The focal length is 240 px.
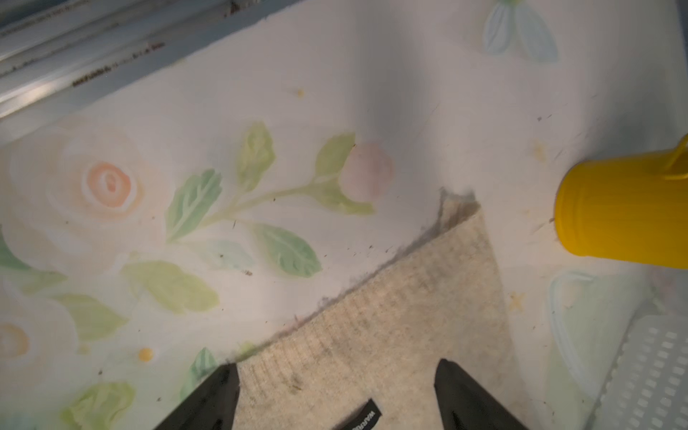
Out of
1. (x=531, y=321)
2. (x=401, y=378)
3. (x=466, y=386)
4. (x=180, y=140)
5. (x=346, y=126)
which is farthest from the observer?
(x=531, y=321)

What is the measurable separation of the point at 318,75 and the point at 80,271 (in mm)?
183

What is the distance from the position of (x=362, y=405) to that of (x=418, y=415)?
2.19 inches

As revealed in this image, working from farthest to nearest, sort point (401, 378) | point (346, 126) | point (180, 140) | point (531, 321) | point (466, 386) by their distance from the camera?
point (531, 321), point (401, 378), point (346, 126), point (180, 140), point (466, 386)

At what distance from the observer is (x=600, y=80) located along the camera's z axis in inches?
9.29

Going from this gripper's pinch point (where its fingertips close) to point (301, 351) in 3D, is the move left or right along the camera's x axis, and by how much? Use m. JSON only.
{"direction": "left", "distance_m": 0.025}

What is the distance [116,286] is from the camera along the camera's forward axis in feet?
0.472

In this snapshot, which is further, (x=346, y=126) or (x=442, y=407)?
(x=346, y=126)

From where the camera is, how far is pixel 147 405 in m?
0.153

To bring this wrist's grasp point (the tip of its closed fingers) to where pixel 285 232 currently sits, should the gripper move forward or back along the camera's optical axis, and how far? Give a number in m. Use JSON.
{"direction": "forward", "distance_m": 0.071}

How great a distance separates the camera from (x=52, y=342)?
138 mm

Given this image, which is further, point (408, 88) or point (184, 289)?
point (408, 88)

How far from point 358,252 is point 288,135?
0.300 feet

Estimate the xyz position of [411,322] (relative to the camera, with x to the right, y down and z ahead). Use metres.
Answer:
(0.061, 0.072, 0.196)

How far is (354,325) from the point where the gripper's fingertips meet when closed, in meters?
0.091

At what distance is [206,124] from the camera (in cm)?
14.9

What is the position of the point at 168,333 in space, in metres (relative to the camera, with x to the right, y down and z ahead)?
(-0.107, 0.062, 0.153)

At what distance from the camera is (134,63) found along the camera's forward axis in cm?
13.8

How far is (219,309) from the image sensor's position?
0.160 meters

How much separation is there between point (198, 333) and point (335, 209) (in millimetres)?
119

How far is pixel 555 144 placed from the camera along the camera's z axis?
227mm

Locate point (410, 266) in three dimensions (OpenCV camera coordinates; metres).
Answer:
(0.059, 0.029, 0.193)

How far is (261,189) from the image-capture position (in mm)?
161

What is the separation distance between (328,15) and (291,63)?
4.1 cm

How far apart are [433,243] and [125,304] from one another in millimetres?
216

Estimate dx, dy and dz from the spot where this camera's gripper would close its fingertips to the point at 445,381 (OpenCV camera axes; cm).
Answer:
(3.8, -0.1, -1.2)
